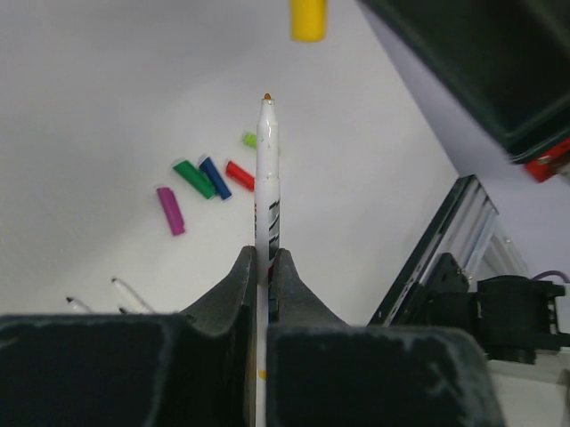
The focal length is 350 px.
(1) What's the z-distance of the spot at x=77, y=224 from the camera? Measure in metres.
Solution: 0.258
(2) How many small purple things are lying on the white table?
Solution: Just one.
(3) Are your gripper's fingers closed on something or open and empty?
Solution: They are closed on something.
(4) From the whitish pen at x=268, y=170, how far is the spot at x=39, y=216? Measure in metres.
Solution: 0.206
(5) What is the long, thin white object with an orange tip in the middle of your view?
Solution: It is a white marker pen.
